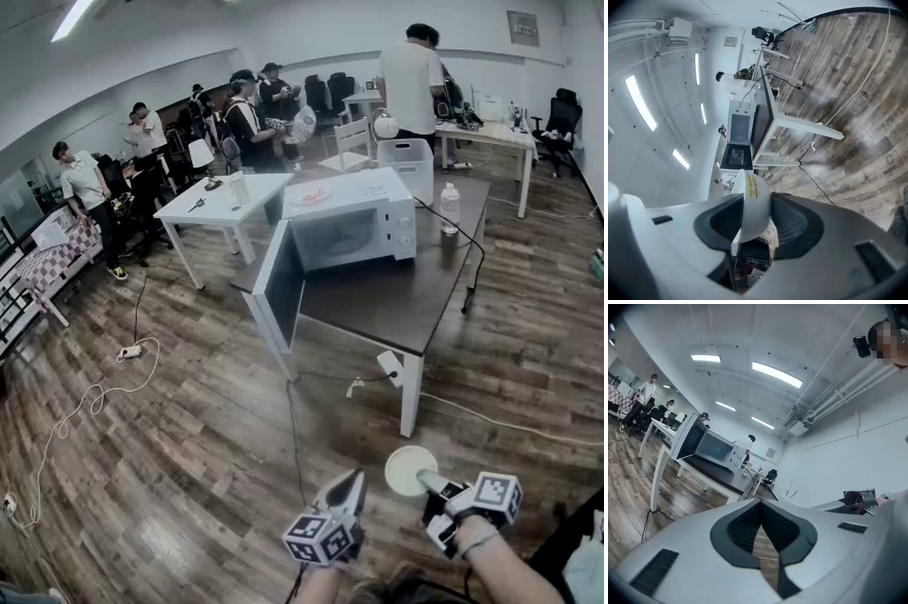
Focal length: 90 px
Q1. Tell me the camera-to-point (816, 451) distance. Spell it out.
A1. Seven feet.

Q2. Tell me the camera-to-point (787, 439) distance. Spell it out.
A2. Sixteen feet.

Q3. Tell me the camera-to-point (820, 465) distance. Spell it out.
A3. Six feet.

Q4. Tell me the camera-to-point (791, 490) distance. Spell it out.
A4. Eight feet.

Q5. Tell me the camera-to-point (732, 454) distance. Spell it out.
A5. Three feet.

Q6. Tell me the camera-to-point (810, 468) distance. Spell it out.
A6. Seven feet.

